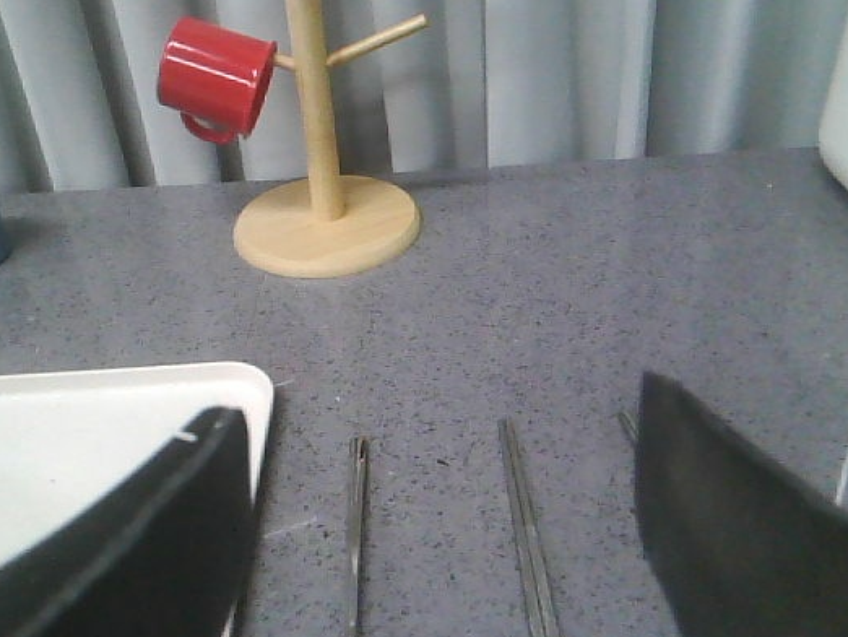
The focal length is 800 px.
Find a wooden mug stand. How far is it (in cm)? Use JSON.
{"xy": [330, 225], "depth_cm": 63.0}
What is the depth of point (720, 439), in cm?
9.5
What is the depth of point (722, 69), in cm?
70.8
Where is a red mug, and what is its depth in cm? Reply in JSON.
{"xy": [215, 70], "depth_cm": 54.5}
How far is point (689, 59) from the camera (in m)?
0.714
